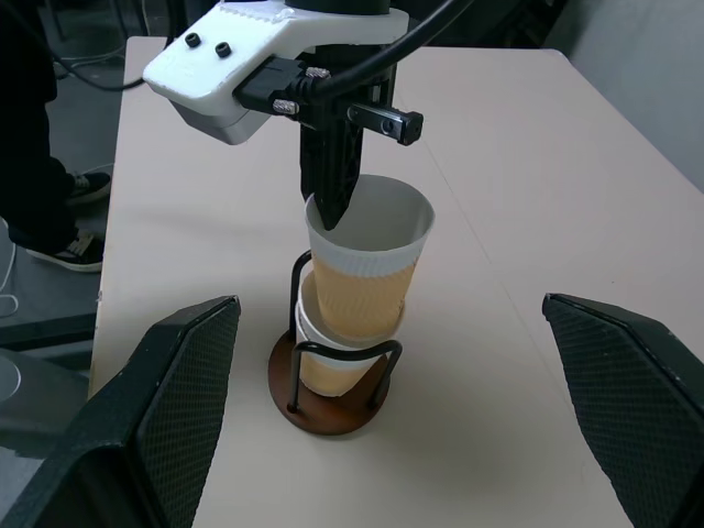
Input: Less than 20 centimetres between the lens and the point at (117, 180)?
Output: no
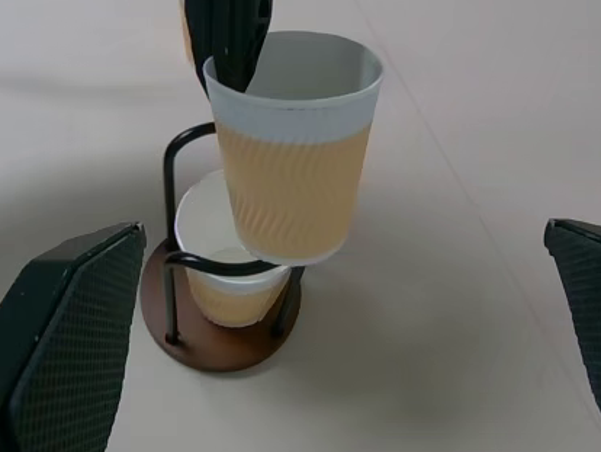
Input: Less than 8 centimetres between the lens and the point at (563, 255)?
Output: no
